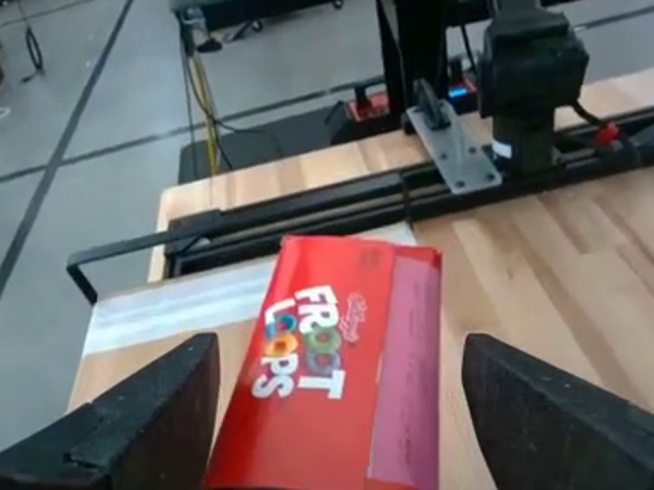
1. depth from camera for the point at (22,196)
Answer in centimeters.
256.3
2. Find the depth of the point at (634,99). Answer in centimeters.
64.2
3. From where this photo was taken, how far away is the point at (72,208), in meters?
2.402
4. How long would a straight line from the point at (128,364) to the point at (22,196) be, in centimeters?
266.9
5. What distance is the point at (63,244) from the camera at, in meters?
2.203
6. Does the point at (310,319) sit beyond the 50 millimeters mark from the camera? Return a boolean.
true
